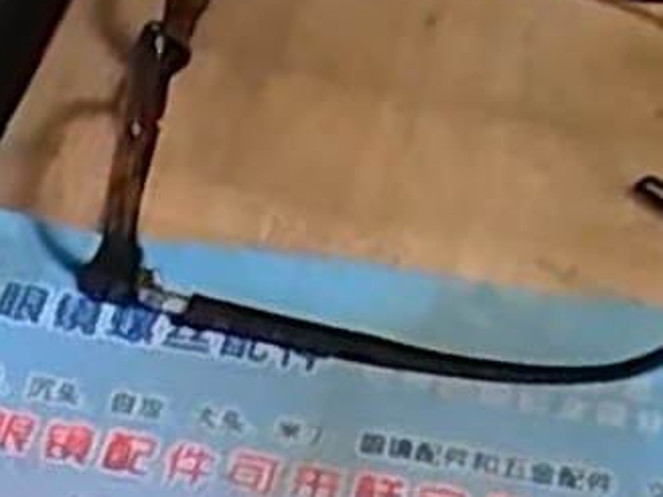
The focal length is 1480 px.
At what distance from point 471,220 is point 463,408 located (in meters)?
0.06

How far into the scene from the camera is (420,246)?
355 mm

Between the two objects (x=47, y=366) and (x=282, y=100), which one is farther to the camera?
(x=282, y=100)

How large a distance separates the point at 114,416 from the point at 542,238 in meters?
0.11

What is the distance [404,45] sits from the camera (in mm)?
403

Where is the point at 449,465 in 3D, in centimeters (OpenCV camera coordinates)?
(2.5, 4.6, 31.7)

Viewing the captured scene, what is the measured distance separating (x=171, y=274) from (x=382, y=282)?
48 mm

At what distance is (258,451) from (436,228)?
77 mm

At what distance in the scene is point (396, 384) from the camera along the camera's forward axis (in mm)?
330

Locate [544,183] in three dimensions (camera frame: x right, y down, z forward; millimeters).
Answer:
(54, -16, 375)

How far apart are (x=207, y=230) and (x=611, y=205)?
102 millimetres

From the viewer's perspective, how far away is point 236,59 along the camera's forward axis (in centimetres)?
39.6

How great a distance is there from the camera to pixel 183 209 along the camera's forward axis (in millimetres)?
360

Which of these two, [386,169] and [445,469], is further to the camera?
[386,169]

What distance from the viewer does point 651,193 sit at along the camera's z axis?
1.222ft

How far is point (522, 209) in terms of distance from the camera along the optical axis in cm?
36.8

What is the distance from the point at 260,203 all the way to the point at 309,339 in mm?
48

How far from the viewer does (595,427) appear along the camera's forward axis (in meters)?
0.33

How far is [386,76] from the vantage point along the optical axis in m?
0.40

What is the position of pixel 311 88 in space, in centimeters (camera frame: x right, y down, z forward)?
(-0.5, -4.2, 39.3)

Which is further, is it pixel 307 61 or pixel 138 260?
pixel 307 61
